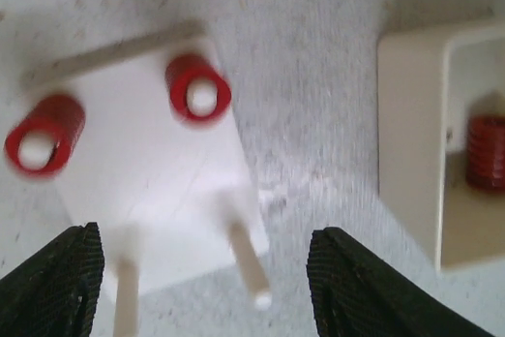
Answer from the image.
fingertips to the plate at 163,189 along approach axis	0.129 meters
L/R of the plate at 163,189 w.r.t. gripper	Left
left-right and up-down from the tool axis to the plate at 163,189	Left by 0.030 meters, down by 0.078 meters
